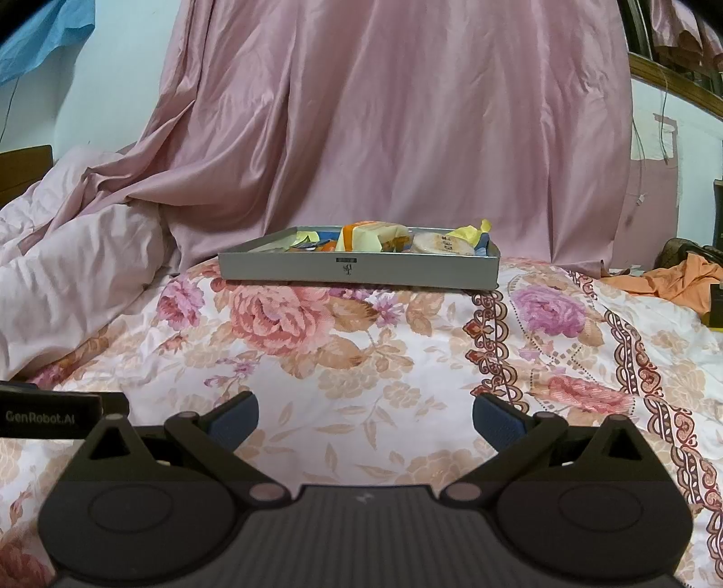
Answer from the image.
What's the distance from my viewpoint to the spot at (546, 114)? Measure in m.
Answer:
about 0.569 m
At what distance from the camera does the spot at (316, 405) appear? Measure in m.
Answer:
about 0.295 m
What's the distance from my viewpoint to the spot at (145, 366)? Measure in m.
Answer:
about 0.337 m
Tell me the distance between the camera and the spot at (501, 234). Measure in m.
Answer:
about 0.666 m
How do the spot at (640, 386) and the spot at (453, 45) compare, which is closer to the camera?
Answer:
the spot at (640, 386)
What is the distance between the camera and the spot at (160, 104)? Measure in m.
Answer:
about 0.468 m
